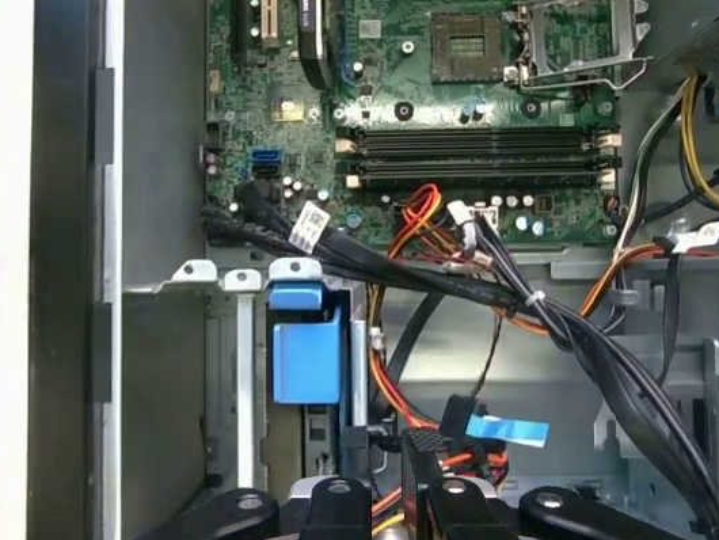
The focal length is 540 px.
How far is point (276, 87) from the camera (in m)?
0.325
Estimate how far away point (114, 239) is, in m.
0.173
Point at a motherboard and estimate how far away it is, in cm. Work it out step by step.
Pixel: (396, 52)
Edge pixels: (208, 80), (616, 80)
Apparent span = 616 - 208 = 408 px
Real span: about 23.7 cm
Depth = focal length * real span / apparent span = 540 * 23.7 / 408 = 31.4 cm
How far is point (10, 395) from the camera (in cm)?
34.5
